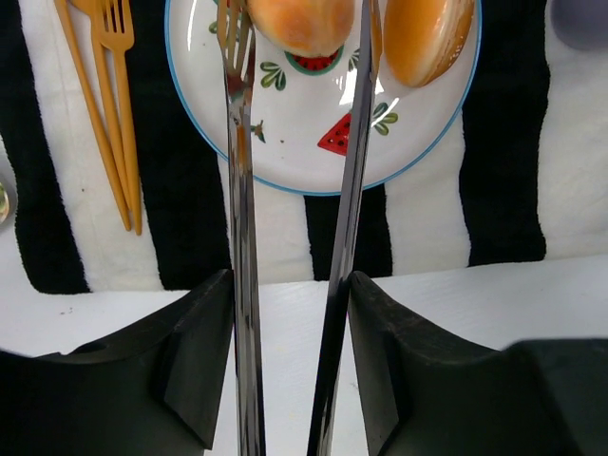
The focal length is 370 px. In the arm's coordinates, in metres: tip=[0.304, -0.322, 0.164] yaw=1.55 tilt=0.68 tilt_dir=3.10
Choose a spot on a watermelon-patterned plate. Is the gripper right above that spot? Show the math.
Watermelon-patterned plate: pixel (313, 185)
Spot straight below the gripper: (296, 218)
Gap right in the picture: about 0.013 m
Gap up in the picture: about 0.025 m
Picture right, in the arm's axes = (cos(yaw), sin(yaw)) = (cos(1.55), sin(1.55)) = (0.021, 1.000)
Picture up, in the arm's axes = (-sin(yaw), cos(yaw)) = (-1.000, 0.021)
Move = gap right * picture right + gap up * picture up = 0.013 * (0.021, 1.000) + 0.025 * (-1.000, 0.021) = (-0.025, 0.014) m
Target = tip + move = (0.304, -0.322) + (-0.025, 0.014) = (0.279, -0.308) m
Distance to move = sqrt((-0.025)^2 + 0.014^2) = 0.029 m
Lined up (within 0.02 m)? 0.029 >= 0.02, so no
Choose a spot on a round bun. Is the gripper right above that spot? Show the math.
Round bun: pixel (299, 21)
Spot straight below the gripper: (296, 218)
Gap right in the picture: about 0.004 m
Gap up in the picture: about 0.121 m
Picture right, in the arm's axes = (cos(yaw), sin(yaw)) = (cos(1.55), sin(1.55)) = (0.021, 1.000)
Picture up, in the arm's axes = (-sin(yaw), cos(yaw)) = (-1.000, 0.021)
Move = gap right * picture right + gap up * picture up = 0.004 * (0.021, 1.000) + 0.121 * (-1.000, 0.021) = (-0.121, 0.007) m
Target = tip + move = (0.304, -0.322) + (-0.121, 0.007) = (0.183, -0.315) m
Distance to move = sqrt((-0.121)^2 + 0.007^2) = 0.121 m
Lined up (within 0.02 m)? 0.121 >= 0.02, so no
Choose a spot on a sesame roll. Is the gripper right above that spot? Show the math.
Sesame roll: pixel (426, 33)
Spot straight below the gripper: (296, 218)
Gap right in the picture: about 0.075 m
Gap up in the picture: about 0.113 m
Picture right, in the arm's axes = (cos(yaw), sin(yaw)) = (cos(1.55), sin(1.55)) = (0.021, 1.000)
Picture up, in the arm's axes = (-sin(yaw), cos(yaw)) = (-1.000, 0.021)
Move = gap right * picture right + gap up * picture up = 0.075 * (0.021, 1.000) + 0.113 * (-1.000, 0.021) = (-0.111, 0.077) m
Target = tip + move = (0.304, -0.322) + (-0.111, 0.077) = (0.193, -0.245) m
Distance to move = sqrt((-0.111)^2 + 0.077^2) = 0.135 m
Lined up (within 0.02 m)? 0.135 >= 0.02, so no
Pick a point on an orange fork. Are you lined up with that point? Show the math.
Orange fork: pixel (119, 114)
Spot straight below the gripper: (296, 218)
Gap right in the picture: about -0.125 m
Gap up in the picture: about 0.076 m
Picture right, in the arm's axes = (cos(yaw), sin(yaw)) = (cos(1.55), sin(1.55)) = (0.021, 1.000)
Picture up, in the arm's axes = (-sin(yaw), cos(yaw)) = (-1.000, 0.021)
Move = gap right * picture right + gap up * picture up = -0.125 * (0.021, 1.000) + 0.076 * (-1.000, 0.021) = (-0.079, -0.123) m
Target = tip + move = (0.304, -0.322) + (-0.079, -0.123) = (0.225, -0.445) m
Distance to move = sqrt((-0.079)^2 + (-0.123)^2) = 0.146 m
Lined up (within 0.02 m)? 0.146 >= 0.02, so no
